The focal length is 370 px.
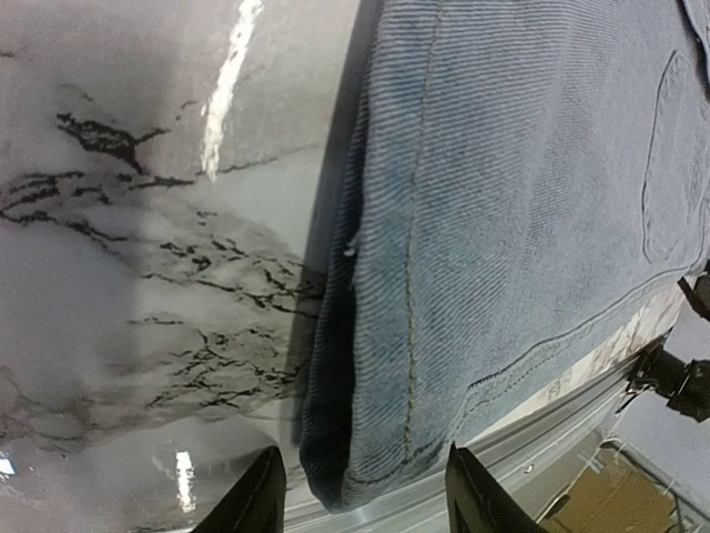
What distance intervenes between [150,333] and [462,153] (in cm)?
6.9

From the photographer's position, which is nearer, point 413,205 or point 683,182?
point 413,205

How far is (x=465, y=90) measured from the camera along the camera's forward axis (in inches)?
2.58

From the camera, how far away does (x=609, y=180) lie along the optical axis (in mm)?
121

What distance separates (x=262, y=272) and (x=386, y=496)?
12.2 cm

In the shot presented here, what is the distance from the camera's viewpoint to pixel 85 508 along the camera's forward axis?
0.215 ft

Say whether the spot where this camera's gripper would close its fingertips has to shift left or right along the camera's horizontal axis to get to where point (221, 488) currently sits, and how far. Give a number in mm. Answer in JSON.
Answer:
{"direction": "left", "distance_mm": 40}

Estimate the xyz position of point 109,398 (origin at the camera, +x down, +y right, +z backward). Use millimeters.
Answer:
(25, -51, -61)

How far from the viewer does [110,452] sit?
0.212 ft

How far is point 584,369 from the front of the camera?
22.4 centimetres

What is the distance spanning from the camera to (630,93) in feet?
0.37

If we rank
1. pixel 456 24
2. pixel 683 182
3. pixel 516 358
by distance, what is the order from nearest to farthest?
pixel 456 24 → pixel 516 358 → pixel 683 182

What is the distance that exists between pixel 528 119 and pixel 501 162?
0.01 meters

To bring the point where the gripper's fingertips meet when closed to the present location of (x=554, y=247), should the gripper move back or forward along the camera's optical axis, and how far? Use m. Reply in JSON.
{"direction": "forward", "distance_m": 0.019}

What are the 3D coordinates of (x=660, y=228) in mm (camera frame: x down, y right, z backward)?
(-29, 187, -182)

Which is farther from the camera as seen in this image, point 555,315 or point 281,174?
point 555,315

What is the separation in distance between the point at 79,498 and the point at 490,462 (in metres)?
0.21

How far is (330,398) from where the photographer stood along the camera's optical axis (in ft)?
0.29

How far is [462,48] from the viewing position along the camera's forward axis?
0.201 feet

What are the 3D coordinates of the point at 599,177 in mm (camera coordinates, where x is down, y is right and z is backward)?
(-35, 87, -115)

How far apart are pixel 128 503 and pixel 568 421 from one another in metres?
0.32

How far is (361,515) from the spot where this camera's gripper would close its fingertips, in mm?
67

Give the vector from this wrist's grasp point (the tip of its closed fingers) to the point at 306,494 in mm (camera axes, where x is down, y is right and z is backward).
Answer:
(20, -19, -16)

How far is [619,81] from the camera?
0.10 m

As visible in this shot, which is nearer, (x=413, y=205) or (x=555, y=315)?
(x=413, y=205)

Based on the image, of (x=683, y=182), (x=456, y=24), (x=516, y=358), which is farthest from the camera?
(x=683, y=182)

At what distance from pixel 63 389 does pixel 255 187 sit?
0.06 m
